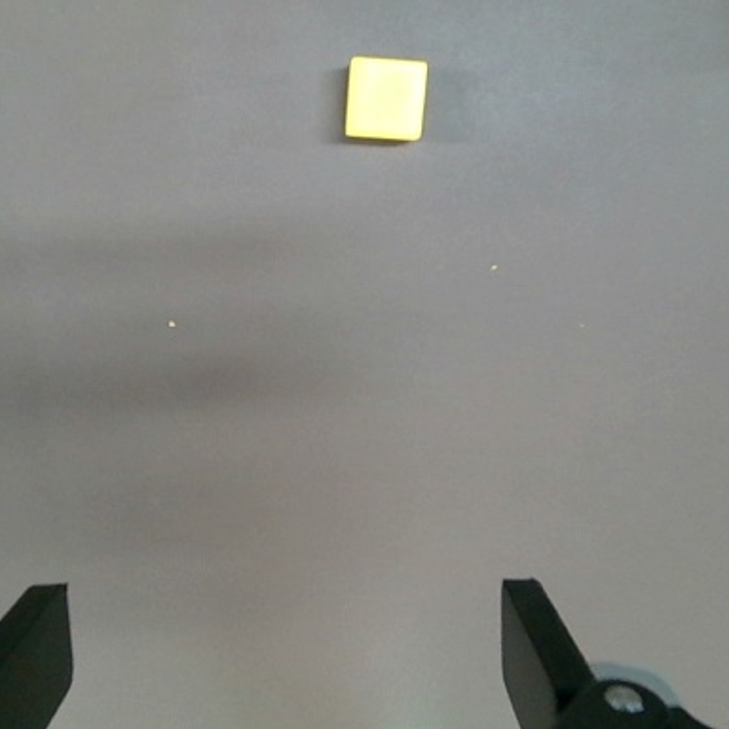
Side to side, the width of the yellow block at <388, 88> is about 4.9 cm.
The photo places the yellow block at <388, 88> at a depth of 47.7 cm.
